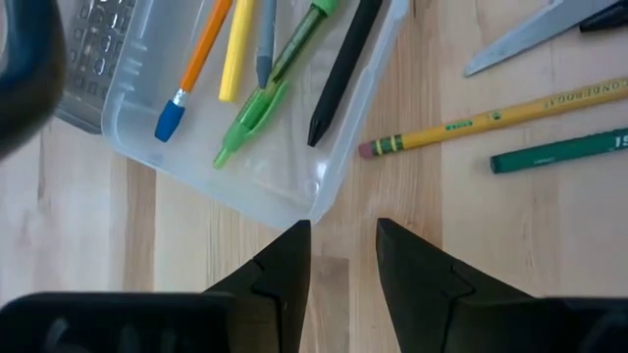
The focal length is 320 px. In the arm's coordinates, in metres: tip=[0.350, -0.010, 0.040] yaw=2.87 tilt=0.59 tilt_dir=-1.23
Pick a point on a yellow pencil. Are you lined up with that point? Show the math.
Yellow pencil: pixel (609, 91)
Going straight down, the gripper lands at: (373, 230)
Gap right in the picture ≈ 0.094 m
Gap up in the picture ≈ 0.053 m
Picture right, in the arm's axes = (cos(yaw), sin(yaw)) = (cos(2.87), sin(2.87)) = (-0.963, 0.268)
Picture up, in the arm's axes = (-sin(yaw), cos(yaw)) = (-0.268, -0.963)
Move = gap right * picture right + gap up * picture up = 0.094 * (-0.963, 0.268) + 0.053 * (-0.268, -0.963) = (-0.105, -0.026) m
New position = tip + move = (0.350, -0.010) + (-0.105, -0.026) = (0.245, -0.036) m
Distance to move = sqrt((-0.105)^2 + (-0.026)^2) = 0.108 m
Lined up (within 0.02 m)? 0.108 >= 0.02, so no
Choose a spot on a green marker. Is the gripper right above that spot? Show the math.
Green marker: pixel (604, 142)
Going straight down, the gripper lands at: (373, 230)
Gap right in the picture ≈ 0.090 m
Gap up in the picture ≈ 0.033 m
Picture right, in the arm's axes = (cos(yaw), sin(yaw)) = (cos(2.87), sin(2.87)) = (-0.963, 0.268)
Picture up, in the arm's axes = (-sin(yaw), cos(yaw)) = (-0.268, -0.963)
Move = gap right * picture right + gap up * picture up = 0.090 * (-0.963, 0.268) + 0.033 * (-0.268, -0.963) = (-0.096, -0.008) m
New position = tip + move = (0.350, -0.010) + (-0.096, -0.008) = (0.254, -0.018) m
Distance to move = sqrt((-0.096)^2 + (-0.008)^2) = 0.096 m
Lined up (within 0.02 m)? 0.096 >= 0.02, so no
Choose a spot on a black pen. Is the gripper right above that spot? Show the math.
Black pen: pixel (360, 32)
Going straight down, the gripper lands at: (373, 230)
Gap right in the picture ≈ 0.000 m
Gap up in the picture ≈ 0.093 m
Picture right, in the arm's axes = (cos(yaw), sin(yaw)) = (cos(2.87), sin(2.87)) = (-0.963, 0.268)
Picture up, in the arm's axes = (-sin(yaw), cos(yaw)) = (-0.268, -0.963)
Move = gap right * picture right + gap up * picture up = 0.000 * (-0.963, 0.268) + 0.093 * (-0.268, -0.963) = (-0.025, -0.090) m
New position = tip + move = (0.350, -0.010) + (-0.025, -0.090) = (0.325, -0.100) m
Distance to move = sqrt((-0.025)^2 + (-0.090)^2) = 0.093 m
Lined up (within 0.02 m)? 0.093 >= 0.02, so no
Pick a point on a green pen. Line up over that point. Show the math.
Green pen: pixel (265, 99)
Going straight down, the gripper lands at: (373, 230)
Gap right in the picture ≈ -0.051 m
Gap up in the picture ≈ 0.068 m
Picture right, in the arm's axes = (cos(yaw), sin(yaw)) = (cos(2.87), sin(2.87)) = (-0.963, 0.268)
Picture up, in the arm's axes = (-sin(yaw), cos(yaw)) = (-0.268, -0.963)
Move = gap right * picture right + gap up * picture up = -0.051 * (-0.963, 0.268) + 0.068 * (-0.268, -0.963) = (0.031, -0.079) m
New position = tip + move = (0.350, -0.010) + (0.031, -0.079) = (0.381, -0.089) m
Distance to move = sqrt(0.031^2 + (-0.079)^2) = 0.085 m
Lined up to begin with (within 0.02 m)? 0.085 >= 0.02, so no
